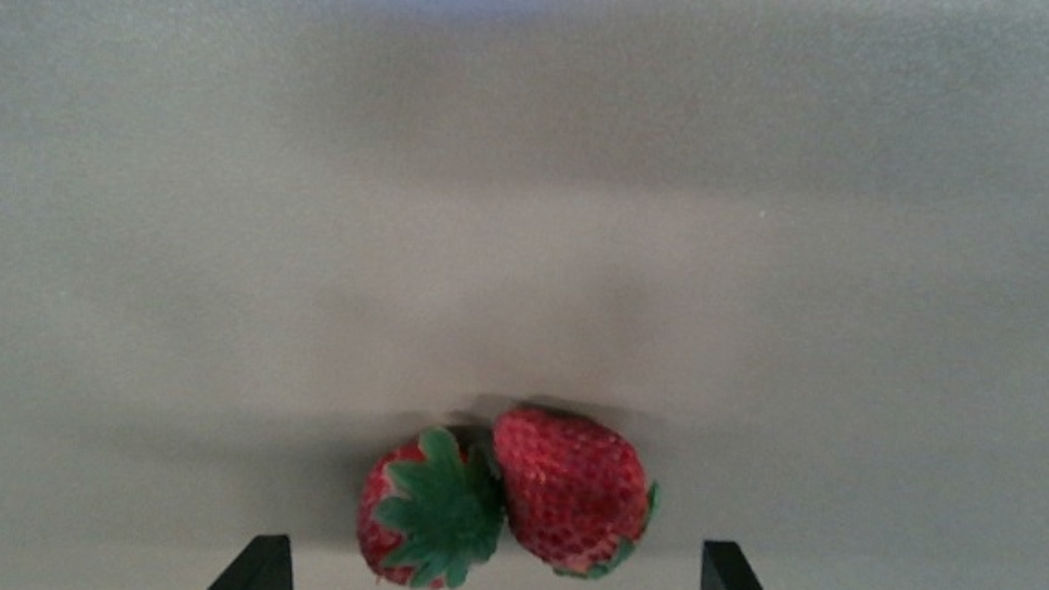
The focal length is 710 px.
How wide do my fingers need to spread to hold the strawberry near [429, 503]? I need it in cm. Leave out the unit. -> 3.1
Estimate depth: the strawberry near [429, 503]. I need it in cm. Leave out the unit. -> 14.8
